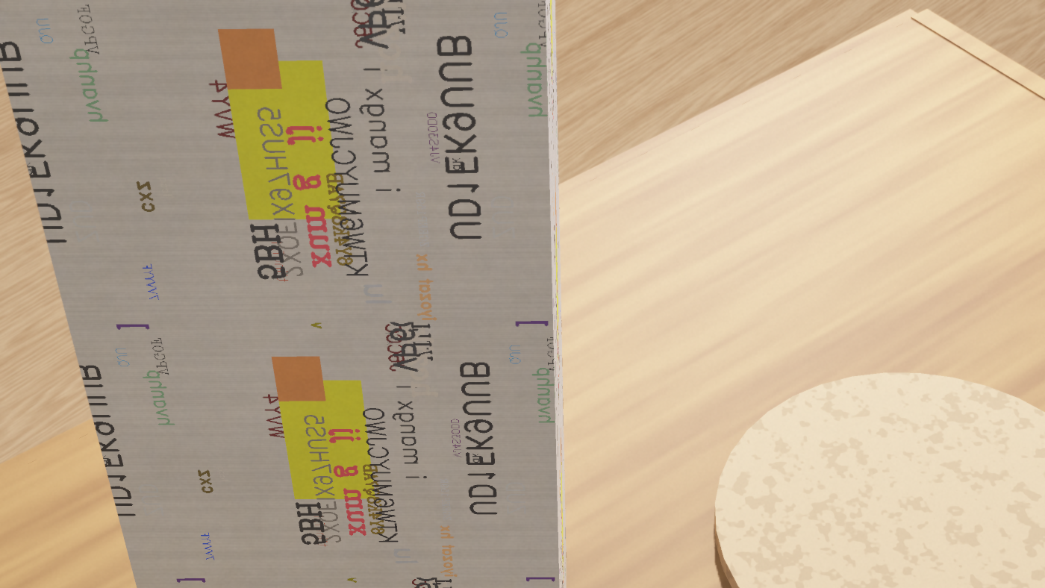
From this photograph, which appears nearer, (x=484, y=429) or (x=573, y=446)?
(x=484, y=429)

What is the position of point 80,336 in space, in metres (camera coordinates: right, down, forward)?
(-0.063, 0.006, 0.273)

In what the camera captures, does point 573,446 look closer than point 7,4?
No

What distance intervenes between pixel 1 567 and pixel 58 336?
1.91m

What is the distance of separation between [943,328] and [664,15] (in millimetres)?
2306

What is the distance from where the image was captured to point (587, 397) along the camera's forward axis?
446 mm

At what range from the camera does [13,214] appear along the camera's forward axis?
7.999ft

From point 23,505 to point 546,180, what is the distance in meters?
0.22

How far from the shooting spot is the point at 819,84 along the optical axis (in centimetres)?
53.4

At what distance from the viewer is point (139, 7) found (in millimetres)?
235

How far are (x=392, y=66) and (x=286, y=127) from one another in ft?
0.06

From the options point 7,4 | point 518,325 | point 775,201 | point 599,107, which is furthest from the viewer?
point 599,107

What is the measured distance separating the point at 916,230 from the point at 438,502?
22.8 cm

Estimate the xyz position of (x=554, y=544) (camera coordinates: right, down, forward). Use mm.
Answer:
(5, 40, 302)

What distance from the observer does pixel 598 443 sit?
0.43 meters

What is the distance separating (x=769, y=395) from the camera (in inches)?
17.52

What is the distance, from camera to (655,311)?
46.7 centimetres

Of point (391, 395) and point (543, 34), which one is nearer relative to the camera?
point (543, 34)

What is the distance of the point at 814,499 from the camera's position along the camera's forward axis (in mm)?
416

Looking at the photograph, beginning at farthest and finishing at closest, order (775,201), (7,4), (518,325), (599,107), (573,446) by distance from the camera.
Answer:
(599,107), (775,201), (573,446), (518,325), (7,4)

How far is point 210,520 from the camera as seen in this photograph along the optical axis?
30.0 cm

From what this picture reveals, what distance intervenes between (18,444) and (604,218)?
5.764ft

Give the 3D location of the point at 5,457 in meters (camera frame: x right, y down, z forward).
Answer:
(-0.577, 0.182, 2.125)
